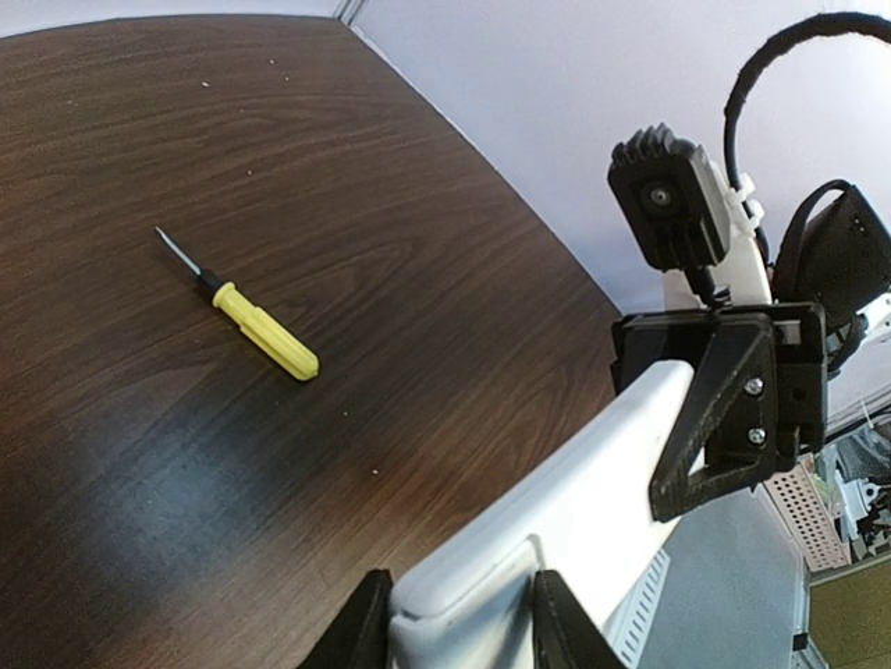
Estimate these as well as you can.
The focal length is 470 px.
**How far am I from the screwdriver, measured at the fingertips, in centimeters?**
Measured at the fingertips, my distance to the screwdriver is 22.8 cm.

